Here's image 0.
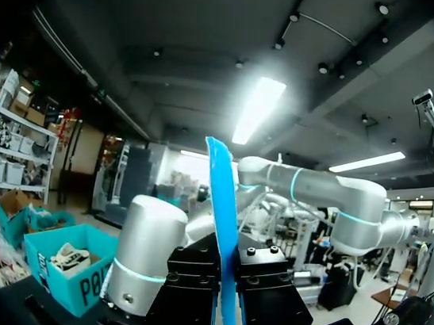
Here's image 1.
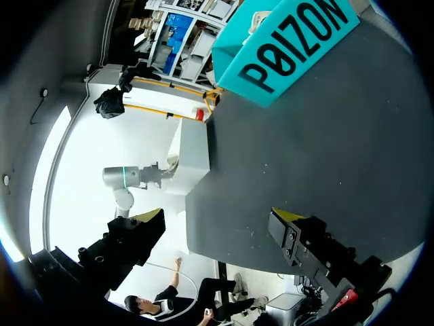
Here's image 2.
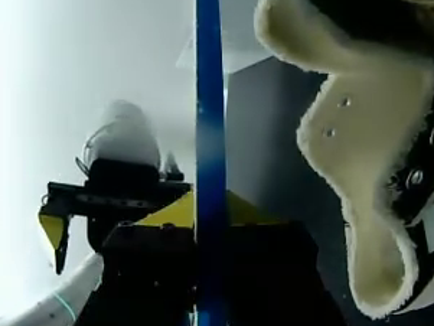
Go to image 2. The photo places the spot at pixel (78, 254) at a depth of 153 cm.
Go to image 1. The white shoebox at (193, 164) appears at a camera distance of 61 cm.
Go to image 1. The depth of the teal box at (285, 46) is 19 cm.
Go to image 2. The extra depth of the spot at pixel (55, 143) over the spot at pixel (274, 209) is 104 cm.
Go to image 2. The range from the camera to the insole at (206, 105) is 9 cm.
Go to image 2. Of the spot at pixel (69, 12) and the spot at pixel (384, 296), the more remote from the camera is the spot at pixel (69, 12).
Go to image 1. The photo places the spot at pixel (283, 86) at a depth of 28 cm.
